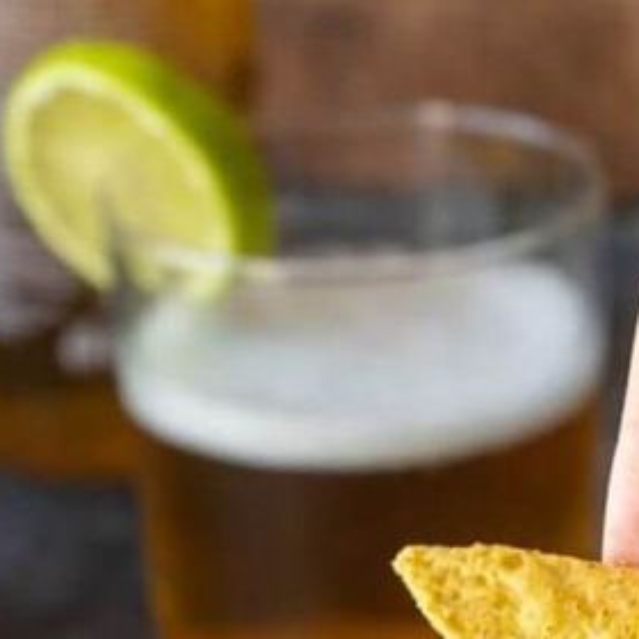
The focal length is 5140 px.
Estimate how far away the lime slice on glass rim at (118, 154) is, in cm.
80.9
